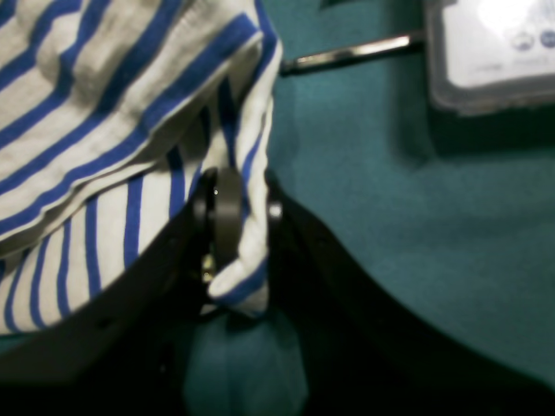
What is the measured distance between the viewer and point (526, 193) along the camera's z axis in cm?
9.8

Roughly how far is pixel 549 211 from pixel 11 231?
7.20 inches

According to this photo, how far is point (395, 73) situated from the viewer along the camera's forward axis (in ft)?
0.334

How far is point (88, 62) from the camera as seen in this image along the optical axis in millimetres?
100

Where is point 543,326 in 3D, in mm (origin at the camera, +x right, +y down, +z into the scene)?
(77, 35, 100)

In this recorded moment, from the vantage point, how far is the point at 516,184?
98 millimetres

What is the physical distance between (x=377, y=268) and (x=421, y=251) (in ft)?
0.048

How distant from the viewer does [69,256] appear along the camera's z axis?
0.386 feet

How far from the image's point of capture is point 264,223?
0.094 m

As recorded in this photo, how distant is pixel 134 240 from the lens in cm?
11.1

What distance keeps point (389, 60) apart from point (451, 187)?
0.142ft

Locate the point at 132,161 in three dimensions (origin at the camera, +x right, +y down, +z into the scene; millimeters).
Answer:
(-54, -17, 112)

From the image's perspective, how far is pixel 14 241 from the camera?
0.119 metres

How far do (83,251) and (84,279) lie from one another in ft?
0.036

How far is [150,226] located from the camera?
111 millimetres

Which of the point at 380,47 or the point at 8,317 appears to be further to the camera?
the point at 8,317

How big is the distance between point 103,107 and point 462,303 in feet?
0.453

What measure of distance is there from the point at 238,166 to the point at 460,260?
0.244 ft

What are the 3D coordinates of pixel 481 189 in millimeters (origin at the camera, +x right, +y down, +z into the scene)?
(60, -6, 100)
